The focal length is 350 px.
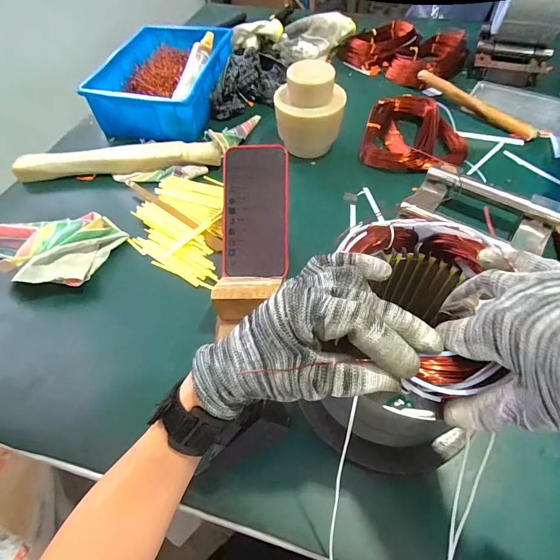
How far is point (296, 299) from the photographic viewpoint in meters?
0.207

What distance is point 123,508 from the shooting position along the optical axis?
237 mm

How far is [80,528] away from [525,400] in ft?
0.963

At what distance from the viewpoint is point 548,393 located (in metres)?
0.167

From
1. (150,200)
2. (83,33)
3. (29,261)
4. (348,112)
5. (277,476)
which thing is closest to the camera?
(277,476)

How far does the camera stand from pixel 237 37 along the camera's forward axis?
764mm

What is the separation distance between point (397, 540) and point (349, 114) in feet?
2.198

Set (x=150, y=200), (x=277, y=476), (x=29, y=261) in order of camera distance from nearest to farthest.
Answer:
(x=277, y=476) < (x=29, y=261) < (x=150, y=200)

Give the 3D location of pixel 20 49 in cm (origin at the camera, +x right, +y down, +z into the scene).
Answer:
(-86.2, -76.5, 116.1)

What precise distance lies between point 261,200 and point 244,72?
355 millimetres

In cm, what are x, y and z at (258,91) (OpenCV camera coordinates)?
(-4.3, -37.7, 69.9)

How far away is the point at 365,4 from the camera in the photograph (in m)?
2.116

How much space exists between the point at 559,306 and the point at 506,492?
0.238 m

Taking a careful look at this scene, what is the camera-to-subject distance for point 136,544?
9.64 inches

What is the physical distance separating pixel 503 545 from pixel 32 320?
544mm

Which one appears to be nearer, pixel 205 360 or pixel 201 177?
pixel 205 360

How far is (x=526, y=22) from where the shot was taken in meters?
0.659

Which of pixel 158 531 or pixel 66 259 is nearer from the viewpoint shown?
pixel 158 531

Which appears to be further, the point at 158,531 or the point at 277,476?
the point at 277,476

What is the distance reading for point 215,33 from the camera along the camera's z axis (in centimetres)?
67.6

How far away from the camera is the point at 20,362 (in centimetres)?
38.8

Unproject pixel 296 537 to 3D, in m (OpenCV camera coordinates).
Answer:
(0.015, 0.230, 0.313)

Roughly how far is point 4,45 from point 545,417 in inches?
62.47
